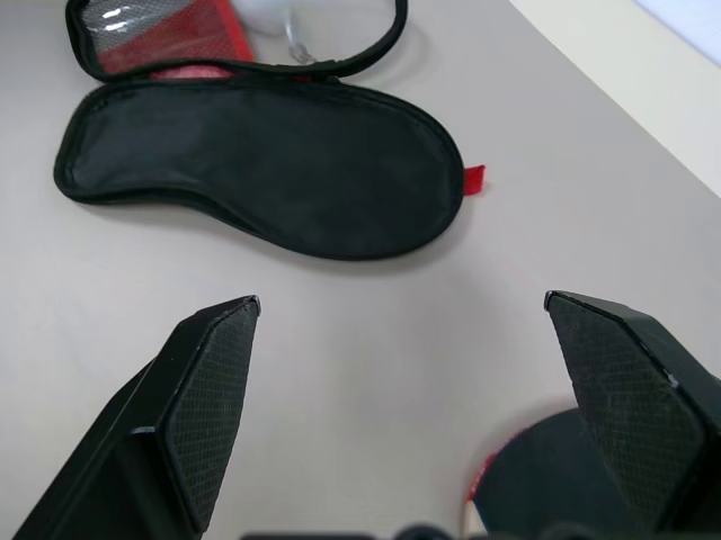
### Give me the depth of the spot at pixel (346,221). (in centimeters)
25 cm

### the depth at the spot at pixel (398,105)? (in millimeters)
300 mm

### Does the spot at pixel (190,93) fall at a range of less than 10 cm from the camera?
no

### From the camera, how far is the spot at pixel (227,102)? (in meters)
0.28 m

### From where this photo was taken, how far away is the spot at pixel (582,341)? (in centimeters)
9 cm

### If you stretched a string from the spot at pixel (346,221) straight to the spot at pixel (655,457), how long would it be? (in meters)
0.20 m

